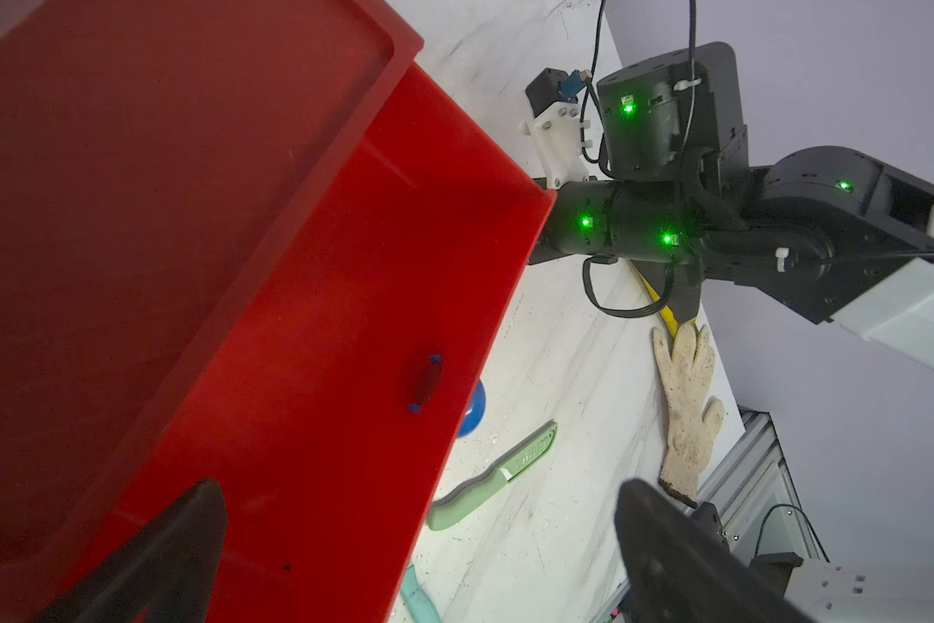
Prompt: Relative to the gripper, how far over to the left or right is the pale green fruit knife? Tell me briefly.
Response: From here, 3.9 cm right.

